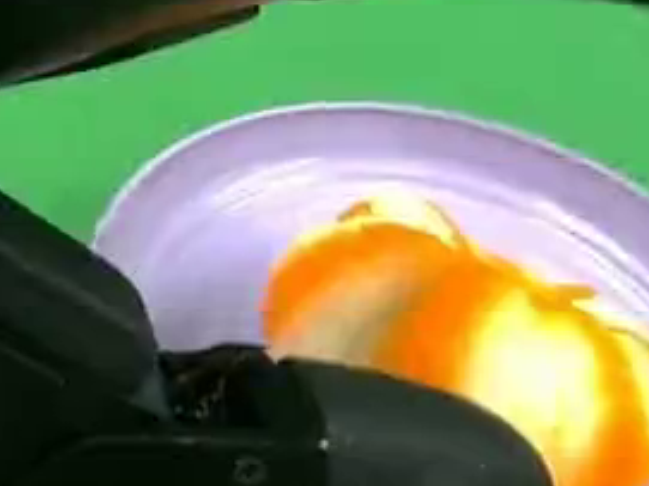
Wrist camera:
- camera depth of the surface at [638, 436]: 21 cm
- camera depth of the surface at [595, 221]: 31 cm
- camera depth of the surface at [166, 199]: 26 cm
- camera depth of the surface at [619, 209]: 31 cm
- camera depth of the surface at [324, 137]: 30 cm
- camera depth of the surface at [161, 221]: 26 cm
